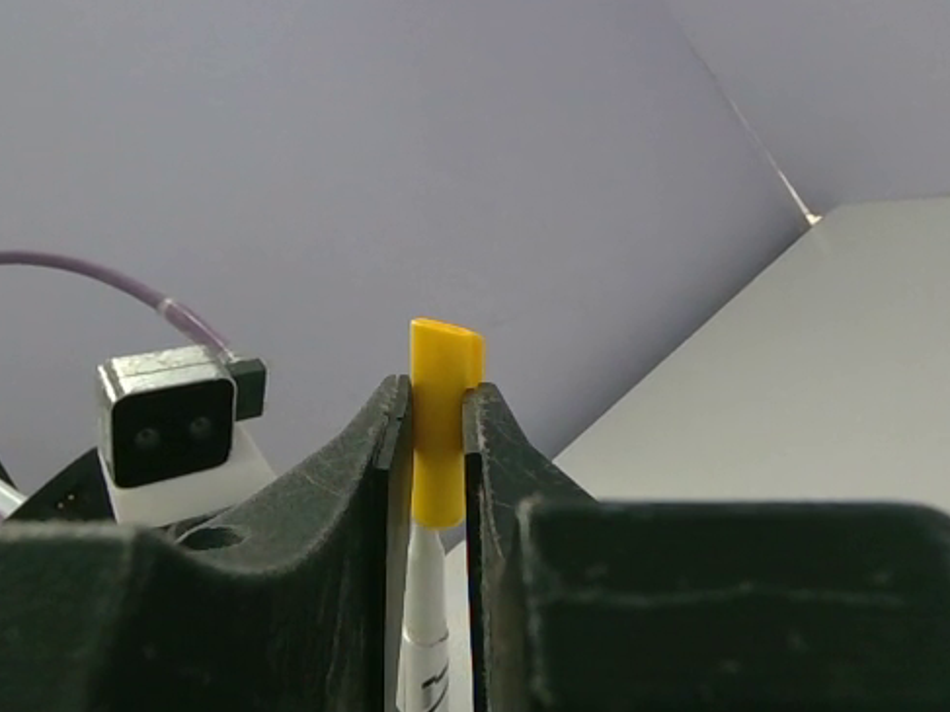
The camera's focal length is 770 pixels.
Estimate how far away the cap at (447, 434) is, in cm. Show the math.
Real span: about 4.0 cm
Opposite edges: (447, 324), (447, 527)
Span in the image = 527 - 324 = 203 px
Distance = focal length * real span / span in the image = 770 * 4.0 / 203 = 15.2 cm
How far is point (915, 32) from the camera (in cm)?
64.8
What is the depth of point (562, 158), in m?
0.855
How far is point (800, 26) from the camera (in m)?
0.744
